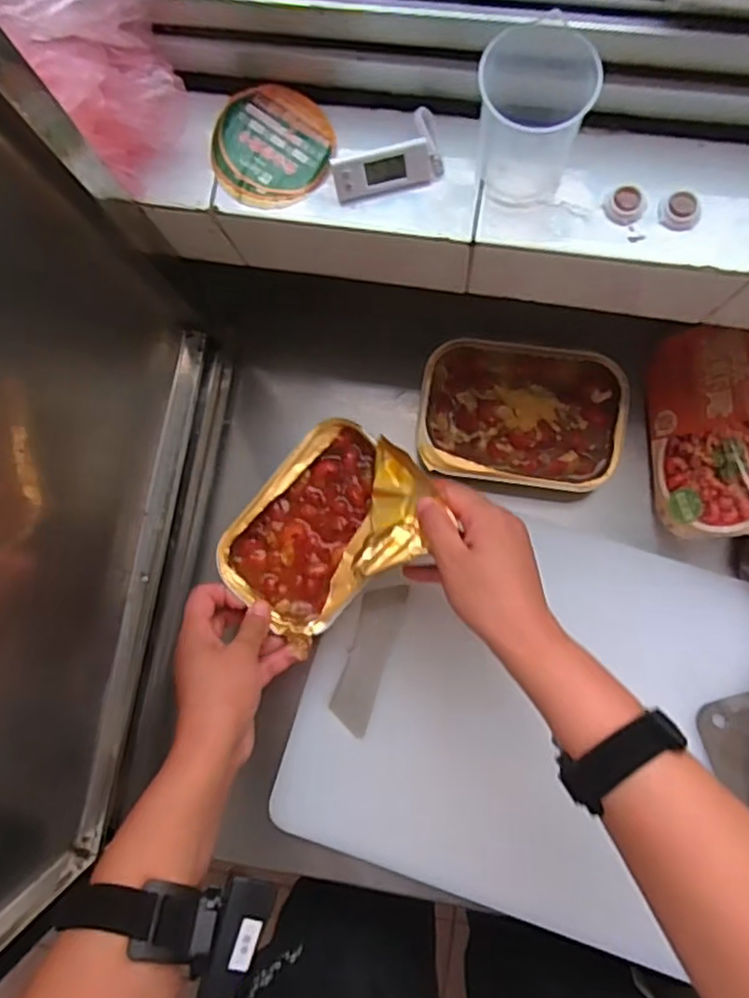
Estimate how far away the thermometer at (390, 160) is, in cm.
36.8
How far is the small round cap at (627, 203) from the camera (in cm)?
36.0
